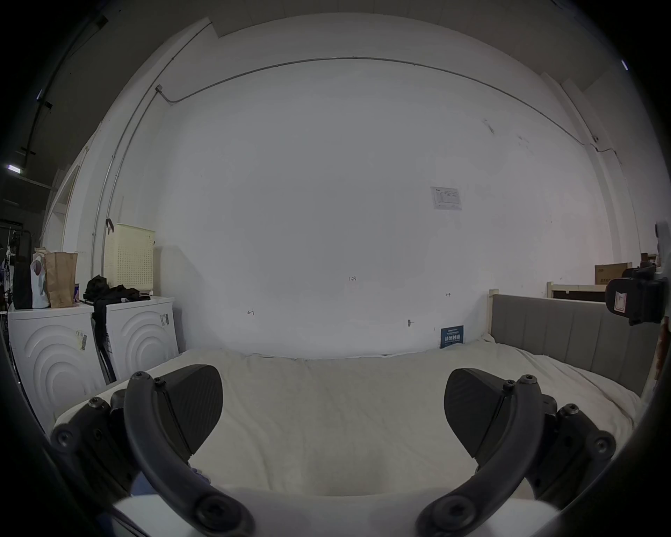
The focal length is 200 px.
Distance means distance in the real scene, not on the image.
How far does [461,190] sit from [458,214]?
19.9cm

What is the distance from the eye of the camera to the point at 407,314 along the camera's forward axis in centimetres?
113.6

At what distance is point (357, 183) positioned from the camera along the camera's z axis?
1.187m

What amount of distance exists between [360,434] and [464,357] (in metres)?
0.740

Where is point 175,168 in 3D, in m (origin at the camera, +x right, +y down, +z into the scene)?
(-1.454, -0.923, 1.270)

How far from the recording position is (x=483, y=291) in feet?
3.675

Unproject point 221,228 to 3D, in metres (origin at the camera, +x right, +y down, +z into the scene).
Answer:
(-0.785, -0.282, 1.212)

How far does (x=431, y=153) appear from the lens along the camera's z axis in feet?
3.869

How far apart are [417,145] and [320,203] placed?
840 mm

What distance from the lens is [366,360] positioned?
1022mm

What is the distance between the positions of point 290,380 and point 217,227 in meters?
1.093

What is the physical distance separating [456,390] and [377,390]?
76.4 centimetres

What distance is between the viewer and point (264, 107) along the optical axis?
124.7 cm

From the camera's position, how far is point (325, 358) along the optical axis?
1.131 m

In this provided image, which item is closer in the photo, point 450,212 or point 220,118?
point 450,212

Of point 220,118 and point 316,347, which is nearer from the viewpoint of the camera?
point 316,347

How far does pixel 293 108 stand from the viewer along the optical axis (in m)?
1.233

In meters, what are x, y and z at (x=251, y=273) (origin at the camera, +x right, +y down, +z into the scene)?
(-0.532, 0.022, 1.187)

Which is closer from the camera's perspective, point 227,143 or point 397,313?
point 397,313

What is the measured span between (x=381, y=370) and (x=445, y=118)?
1920mm

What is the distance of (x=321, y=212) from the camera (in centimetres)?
118.7
